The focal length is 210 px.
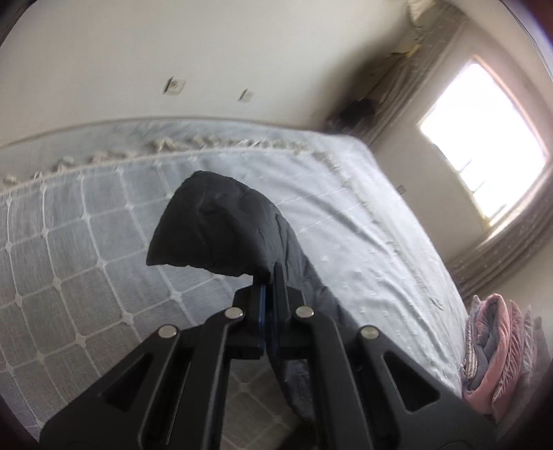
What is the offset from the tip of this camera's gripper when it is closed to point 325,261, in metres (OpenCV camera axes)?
(0.098, 0.039, 0.220)

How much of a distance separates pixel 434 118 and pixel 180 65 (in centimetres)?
241.0

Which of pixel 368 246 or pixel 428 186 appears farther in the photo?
pixel 428 186

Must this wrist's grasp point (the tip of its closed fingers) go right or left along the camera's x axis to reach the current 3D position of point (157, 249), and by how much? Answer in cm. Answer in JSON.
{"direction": "left", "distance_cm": 6.9}

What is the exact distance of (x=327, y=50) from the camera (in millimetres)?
1133

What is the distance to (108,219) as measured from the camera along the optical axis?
0.22 metres

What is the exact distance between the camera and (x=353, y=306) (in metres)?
0.32

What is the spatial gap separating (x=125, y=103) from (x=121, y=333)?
1069 mm

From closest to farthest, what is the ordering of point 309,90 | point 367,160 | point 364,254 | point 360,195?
point 364,254
point 360,195
point 367,160
point 309,90

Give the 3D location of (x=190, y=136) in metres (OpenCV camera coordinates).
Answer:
(-0.162, -0.171, 0.394)

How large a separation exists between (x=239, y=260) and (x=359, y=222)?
0.46m

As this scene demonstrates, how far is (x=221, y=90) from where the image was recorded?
1.06 m

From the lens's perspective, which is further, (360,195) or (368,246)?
(360,195)

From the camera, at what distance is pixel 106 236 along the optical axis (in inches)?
8.30

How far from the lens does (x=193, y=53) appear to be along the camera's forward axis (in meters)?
0.75

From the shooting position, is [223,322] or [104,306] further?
[104,306]

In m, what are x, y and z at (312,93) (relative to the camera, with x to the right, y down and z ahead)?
(0.365, -1.043, 1.514)

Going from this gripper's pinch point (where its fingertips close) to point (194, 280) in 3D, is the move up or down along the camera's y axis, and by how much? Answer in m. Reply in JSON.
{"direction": "down", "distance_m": 0.038}

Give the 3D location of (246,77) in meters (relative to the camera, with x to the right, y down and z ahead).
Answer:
(-0.137, -0.859, 1.079)

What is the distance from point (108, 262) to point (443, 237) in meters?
2.68

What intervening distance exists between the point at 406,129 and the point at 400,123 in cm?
9.9

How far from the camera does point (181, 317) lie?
202 millimetres

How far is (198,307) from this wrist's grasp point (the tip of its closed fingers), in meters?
0.14

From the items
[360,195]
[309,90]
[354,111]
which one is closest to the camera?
[360,195]

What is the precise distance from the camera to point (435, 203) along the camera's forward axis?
179.0cm

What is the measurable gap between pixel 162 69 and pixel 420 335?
1398 mm

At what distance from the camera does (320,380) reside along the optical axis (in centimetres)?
4.4
